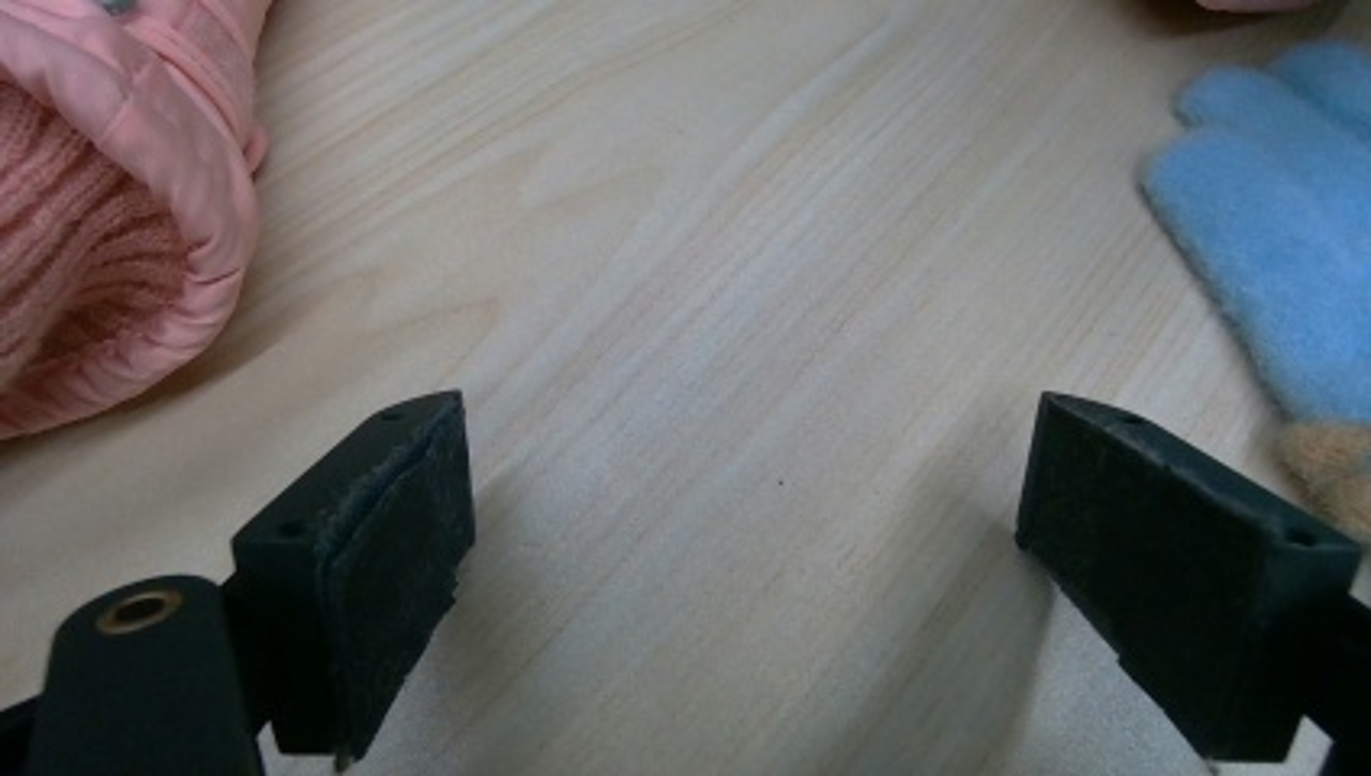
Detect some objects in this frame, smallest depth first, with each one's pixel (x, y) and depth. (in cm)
pink object: [134, 140], 8.3 cm
pink jacket: [160, 88], 9.2 cm
blue fuzzy glove: [1265, 192], 12.2 cm

